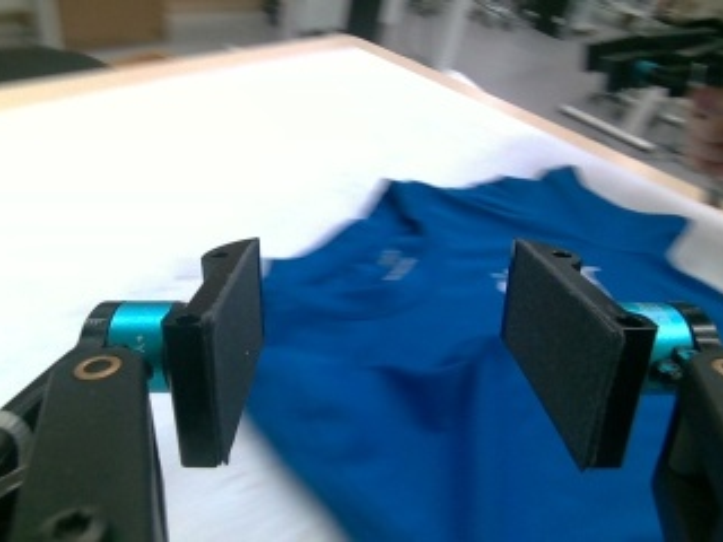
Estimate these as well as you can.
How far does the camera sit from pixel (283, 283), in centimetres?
24.6cm.
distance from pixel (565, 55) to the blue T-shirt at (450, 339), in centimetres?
417.8cm.
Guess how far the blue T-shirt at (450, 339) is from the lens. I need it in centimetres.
25.7cm.
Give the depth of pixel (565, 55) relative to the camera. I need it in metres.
3.775m.
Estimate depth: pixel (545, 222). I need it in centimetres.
36.1cm.
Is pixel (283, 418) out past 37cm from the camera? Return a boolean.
False
